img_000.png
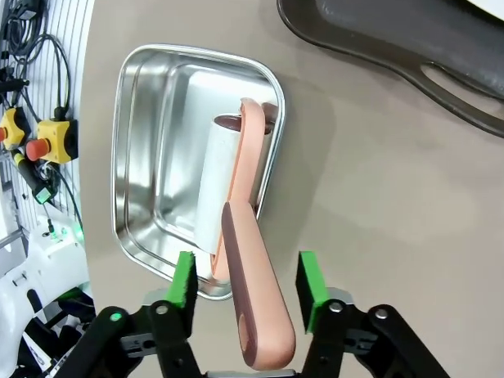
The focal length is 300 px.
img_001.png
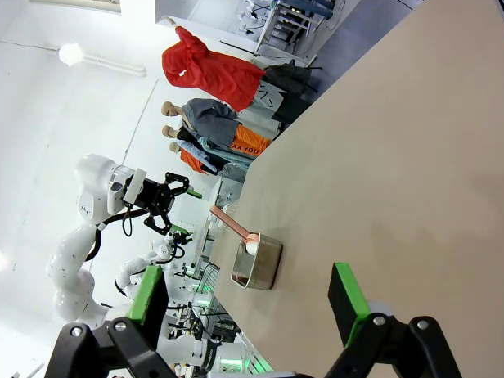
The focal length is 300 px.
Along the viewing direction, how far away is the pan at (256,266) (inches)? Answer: approx. 23.0 in
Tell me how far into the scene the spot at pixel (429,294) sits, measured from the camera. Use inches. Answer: approx. 8.9 in
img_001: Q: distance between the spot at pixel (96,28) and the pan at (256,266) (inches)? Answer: approx. 145.8 in
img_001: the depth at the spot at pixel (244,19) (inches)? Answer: approx. 135.9 in
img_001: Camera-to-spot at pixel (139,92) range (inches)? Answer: approx. 147.7 in
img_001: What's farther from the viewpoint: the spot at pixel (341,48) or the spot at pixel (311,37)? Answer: the spot at pixel (311,37)
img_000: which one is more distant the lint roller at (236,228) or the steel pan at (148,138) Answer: the steel pan
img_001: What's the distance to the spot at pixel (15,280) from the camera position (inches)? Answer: approx. 112.6 in
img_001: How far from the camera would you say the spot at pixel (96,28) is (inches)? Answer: approx. 115.1 in
